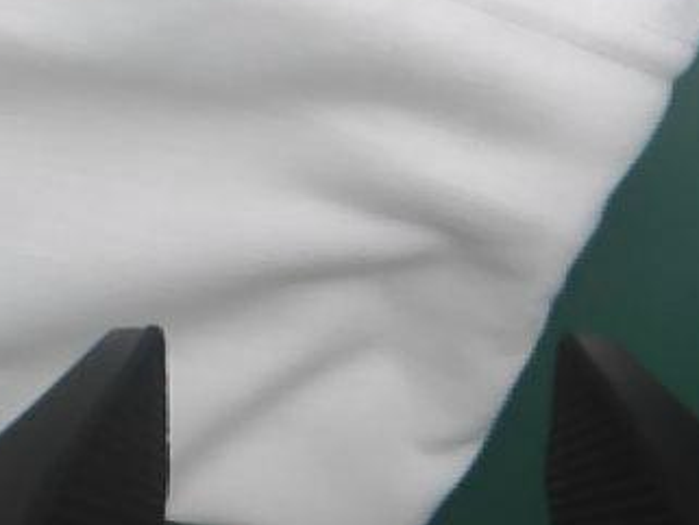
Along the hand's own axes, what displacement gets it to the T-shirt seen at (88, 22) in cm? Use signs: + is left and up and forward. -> [+5.2, +1.8, +10.0]
